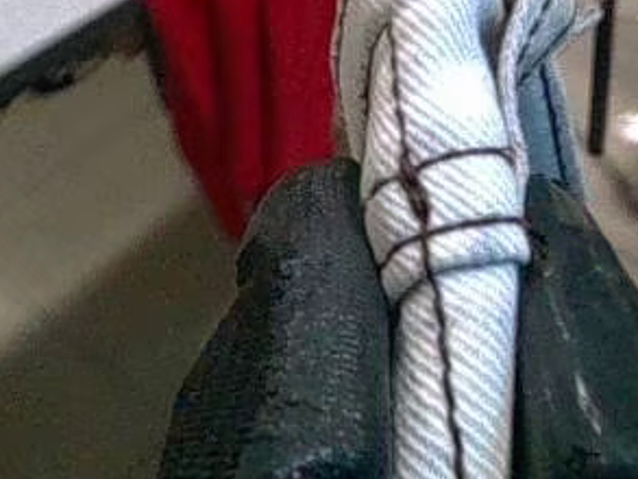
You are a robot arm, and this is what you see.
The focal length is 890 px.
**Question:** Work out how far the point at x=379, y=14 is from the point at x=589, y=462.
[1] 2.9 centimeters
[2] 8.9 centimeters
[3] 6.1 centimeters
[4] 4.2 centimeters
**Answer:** 4

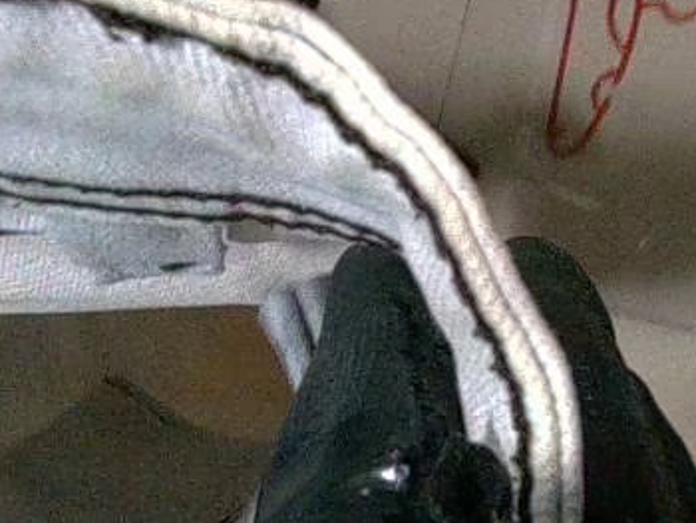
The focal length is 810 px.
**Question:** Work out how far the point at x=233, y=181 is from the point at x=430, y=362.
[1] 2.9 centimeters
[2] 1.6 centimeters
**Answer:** 1

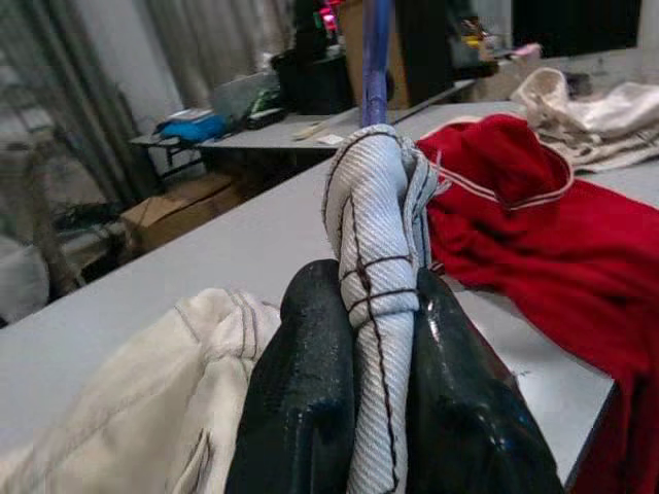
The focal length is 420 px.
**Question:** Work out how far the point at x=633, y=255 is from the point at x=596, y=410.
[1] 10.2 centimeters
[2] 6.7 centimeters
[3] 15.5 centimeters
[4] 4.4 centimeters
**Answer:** 3

